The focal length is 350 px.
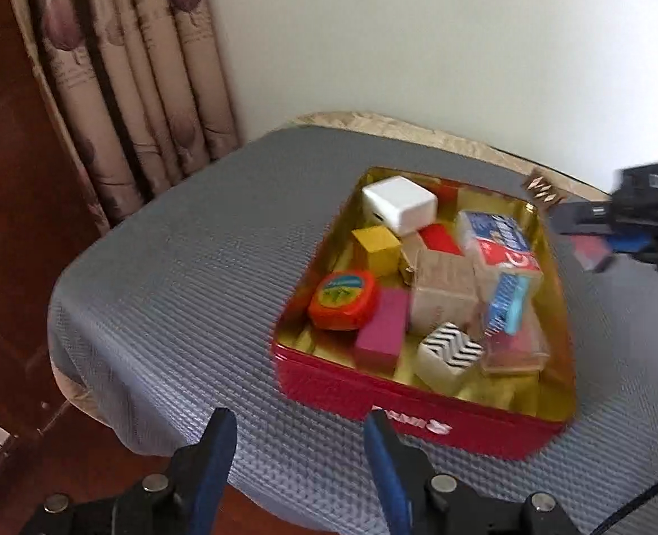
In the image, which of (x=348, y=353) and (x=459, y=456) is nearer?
(x=459, y=456)

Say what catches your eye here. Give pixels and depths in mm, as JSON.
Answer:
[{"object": "beige curtain", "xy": [136, 75], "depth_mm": 578}, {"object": "yellow block", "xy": [376, 250], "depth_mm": 269}, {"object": "grey mat", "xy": [192, 284], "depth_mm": 295}, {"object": "blue tape roll", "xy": [509, 304], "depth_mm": 196}, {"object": "orange tape measure", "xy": [342, 301], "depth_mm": 232}, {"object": "blue-and-red box", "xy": [500, 244], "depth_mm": 269}]

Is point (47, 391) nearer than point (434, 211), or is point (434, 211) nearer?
point (434, 211)

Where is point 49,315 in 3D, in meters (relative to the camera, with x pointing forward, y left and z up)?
(0.344, 0.365, -0.048)

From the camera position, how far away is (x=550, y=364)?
0.192 meters

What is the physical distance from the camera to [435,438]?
0.586 feet

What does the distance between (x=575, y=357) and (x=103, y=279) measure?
45.0 cm

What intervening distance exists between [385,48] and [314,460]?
0.642m

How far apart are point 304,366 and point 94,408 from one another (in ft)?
1.641

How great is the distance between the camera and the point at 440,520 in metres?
0.059

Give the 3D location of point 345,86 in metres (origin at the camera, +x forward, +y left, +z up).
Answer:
(0.632, -0.039, 0.366)

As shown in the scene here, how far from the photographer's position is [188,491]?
0.063 metres

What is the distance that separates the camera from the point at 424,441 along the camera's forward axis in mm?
184

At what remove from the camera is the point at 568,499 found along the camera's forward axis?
14.1 cm

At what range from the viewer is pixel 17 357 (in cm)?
58.4

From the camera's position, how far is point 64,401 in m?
0.743

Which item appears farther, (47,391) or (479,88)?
(47,391)

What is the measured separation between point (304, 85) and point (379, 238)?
54.9 centimetres
